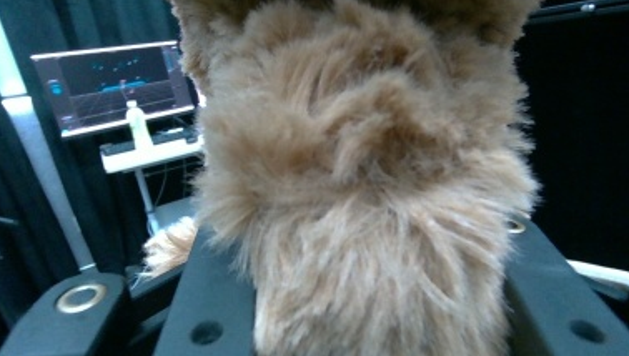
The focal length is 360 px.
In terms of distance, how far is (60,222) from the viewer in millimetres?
1808

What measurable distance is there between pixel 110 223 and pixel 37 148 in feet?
1.575

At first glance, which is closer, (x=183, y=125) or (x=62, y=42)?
(x=62, y=42)

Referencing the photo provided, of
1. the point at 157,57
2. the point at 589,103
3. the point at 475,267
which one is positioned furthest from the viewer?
the point at 157,57

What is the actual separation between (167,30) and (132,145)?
64.1 centimetres

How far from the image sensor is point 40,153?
1.689 m

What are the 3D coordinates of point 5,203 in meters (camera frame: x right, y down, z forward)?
(-1.401, 0.117, 1.662)

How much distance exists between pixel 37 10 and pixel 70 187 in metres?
0.775

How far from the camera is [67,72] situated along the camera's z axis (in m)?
1.574

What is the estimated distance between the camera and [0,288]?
129.1 cm

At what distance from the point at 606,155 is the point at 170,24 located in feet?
6.230

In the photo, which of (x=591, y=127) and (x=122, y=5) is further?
(x=122, y=5)

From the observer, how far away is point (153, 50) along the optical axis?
177.3 cm

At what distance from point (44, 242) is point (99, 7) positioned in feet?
3.762

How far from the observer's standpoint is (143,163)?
141.5cm

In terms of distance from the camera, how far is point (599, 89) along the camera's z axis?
51.4 cm

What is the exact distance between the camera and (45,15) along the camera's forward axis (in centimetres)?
153.2

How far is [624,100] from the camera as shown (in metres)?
0.494

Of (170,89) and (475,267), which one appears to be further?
(170,89)

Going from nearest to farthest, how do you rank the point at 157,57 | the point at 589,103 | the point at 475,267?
the point at 475,267, the point at 589,103, the point at 157,57

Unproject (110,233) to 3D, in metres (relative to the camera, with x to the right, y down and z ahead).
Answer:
(-1.067, 0.292, 1.903)

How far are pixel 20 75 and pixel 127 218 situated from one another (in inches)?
31.13

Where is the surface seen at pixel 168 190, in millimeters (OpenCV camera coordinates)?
(-779, 67, 1948)
